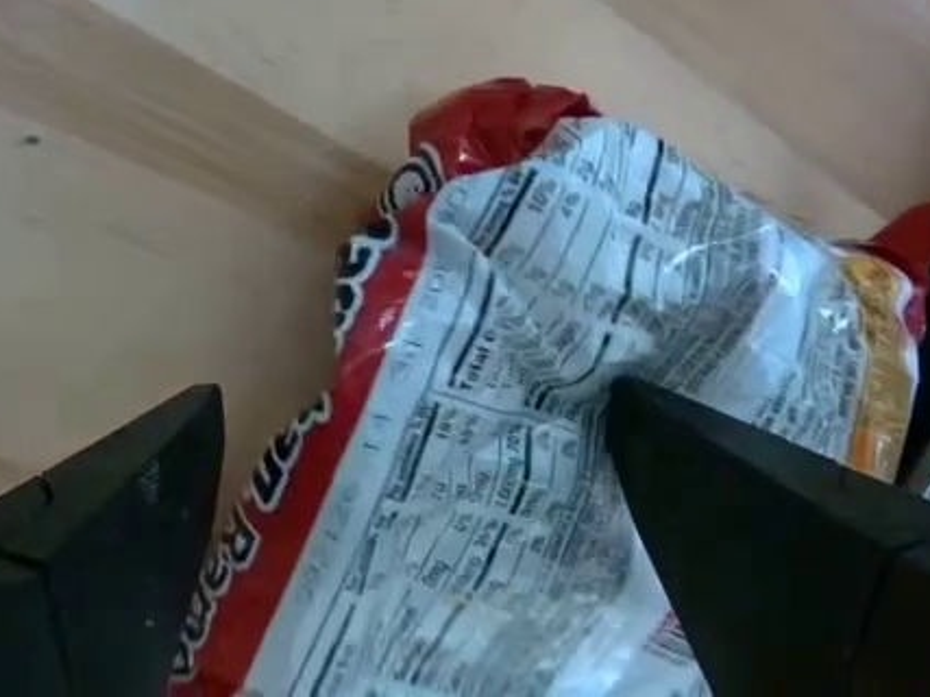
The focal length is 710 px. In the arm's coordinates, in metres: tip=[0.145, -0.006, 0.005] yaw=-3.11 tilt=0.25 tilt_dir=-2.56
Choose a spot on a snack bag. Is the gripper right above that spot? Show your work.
Snack bag: pixel (427, 567)
Where the gripper would land: (433, 419)
Gap right in the image: about -0.004 m
Gap up in the image: about -0.018 m
Image right, in the arm's axes = (cos(yaw), sin(yaw)) = (cos(-3.11), sin(-3.11)) = (-1.000, -0.032)
Image up, in the arm's axes = (-sin(yaw), cos(yaw)) = (0.032, -1.000)
Move = gap right * image right + gap up * image up = -0.004 * (-1.000, -0.032) + (-0.018) * (0.032, -1.000) = (0.003, 0.018) m
Target = tip + move = (0.145, -0.006) + (0.003, 0.018) = (0.148, 0.012) m
Distance to move = sqrt(0.003^2 + 0.018^2) = 0.018 m
Lined up (within 0.02 m)? 0.018 < 0.02, so yes
